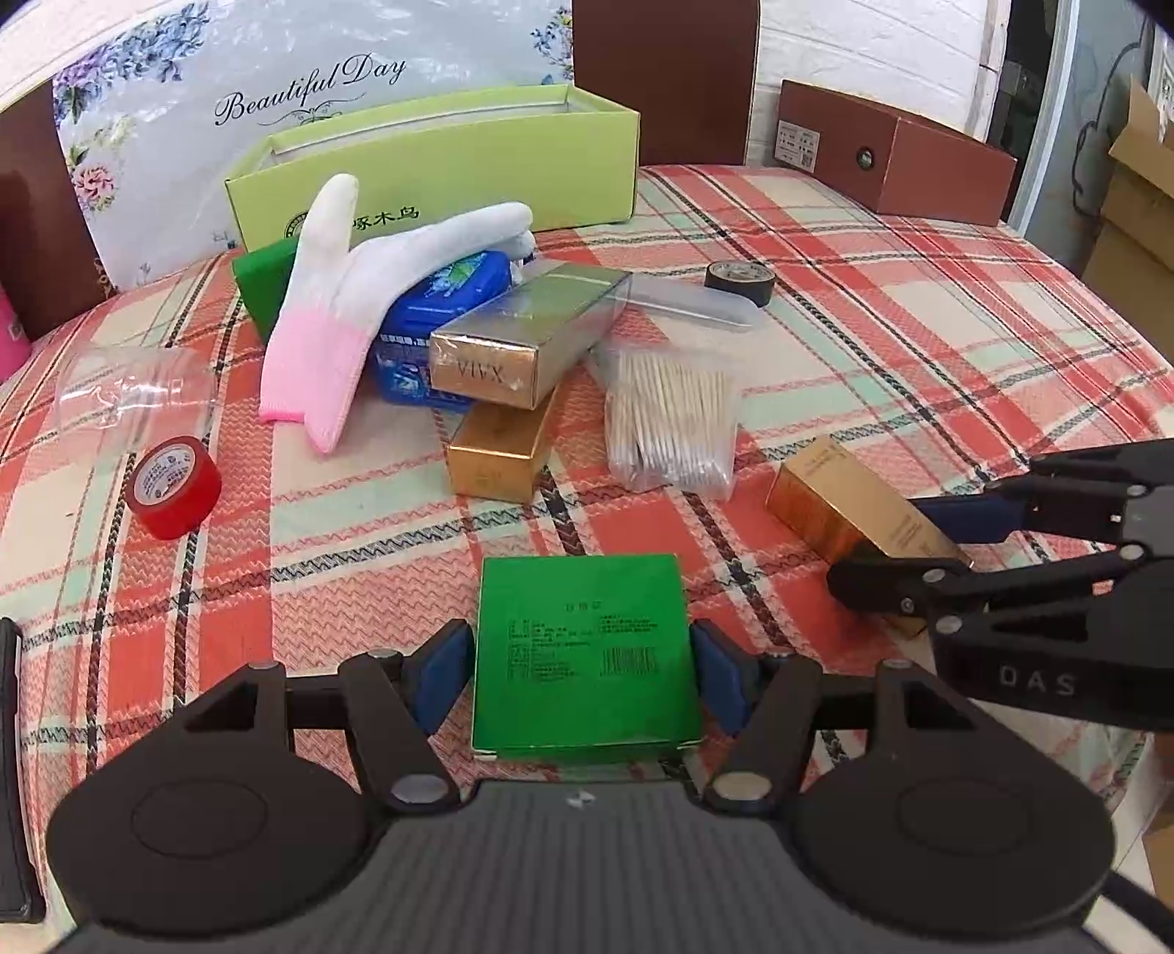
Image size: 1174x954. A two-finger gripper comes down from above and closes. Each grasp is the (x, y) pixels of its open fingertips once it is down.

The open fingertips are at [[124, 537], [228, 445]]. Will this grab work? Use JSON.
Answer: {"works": true}

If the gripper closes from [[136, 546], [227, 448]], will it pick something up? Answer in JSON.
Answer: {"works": true}

